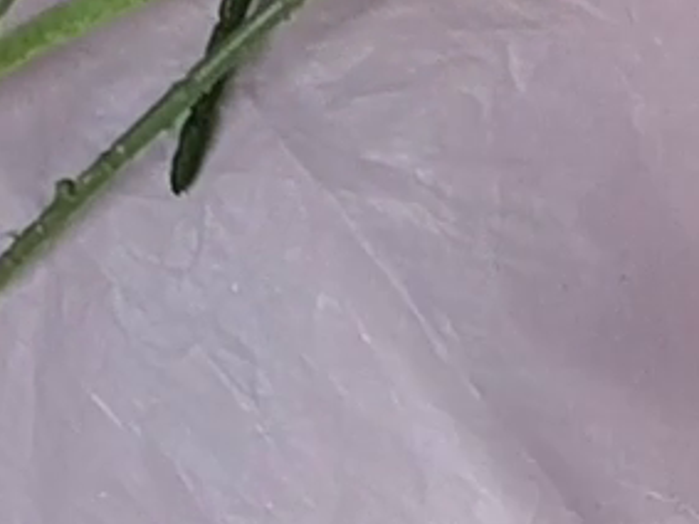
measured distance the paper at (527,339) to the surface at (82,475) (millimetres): 105
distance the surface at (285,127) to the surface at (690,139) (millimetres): 74
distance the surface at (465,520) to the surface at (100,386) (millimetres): 83
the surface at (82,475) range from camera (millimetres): 181
